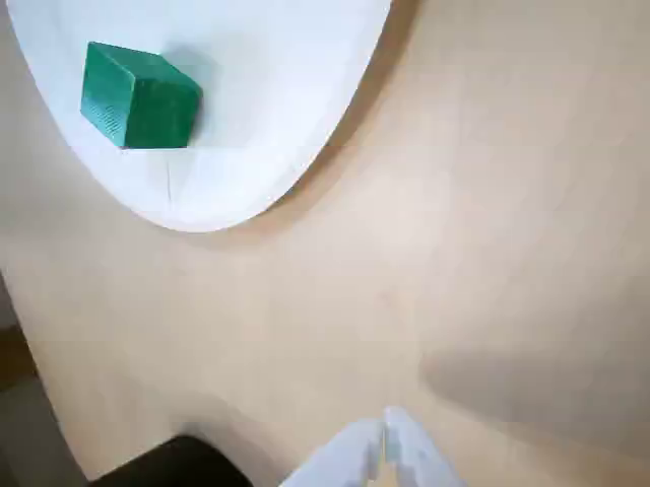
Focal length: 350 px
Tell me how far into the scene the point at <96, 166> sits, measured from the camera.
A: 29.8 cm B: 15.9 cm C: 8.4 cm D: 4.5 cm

B

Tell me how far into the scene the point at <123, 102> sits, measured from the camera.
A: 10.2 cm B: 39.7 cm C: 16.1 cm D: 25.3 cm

A

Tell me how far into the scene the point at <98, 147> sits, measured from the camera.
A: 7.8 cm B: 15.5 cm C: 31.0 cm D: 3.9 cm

B

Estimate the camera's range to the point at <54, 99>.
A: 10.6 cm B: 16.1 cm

B

